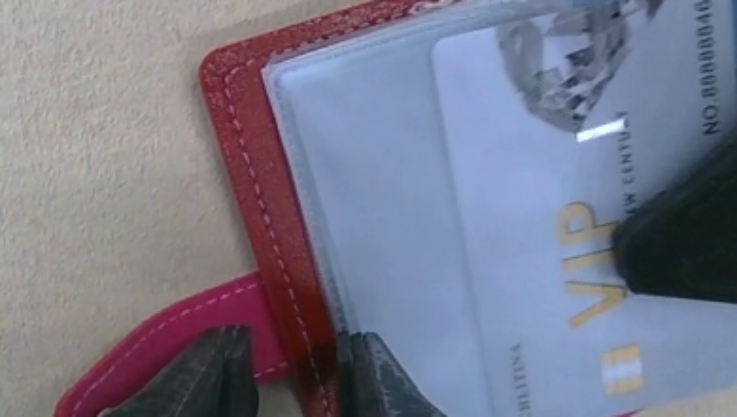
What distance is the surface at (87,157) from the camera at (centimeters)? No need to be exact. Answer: I'd say 14 centimeters.
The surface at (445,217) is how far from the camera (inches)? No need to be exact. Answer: Approximately 6 inches.
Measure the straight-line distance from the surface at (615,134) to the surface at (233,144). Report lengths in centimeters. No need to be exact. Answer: It's about 7 centimeters.
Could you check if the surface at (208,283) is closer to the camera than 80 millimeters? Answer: No.
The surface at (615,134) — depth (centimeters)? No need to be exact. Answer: It's 15 centimeters away.
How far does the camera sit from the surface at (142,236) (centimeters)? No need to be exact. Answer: Approximately 14 centimeters.
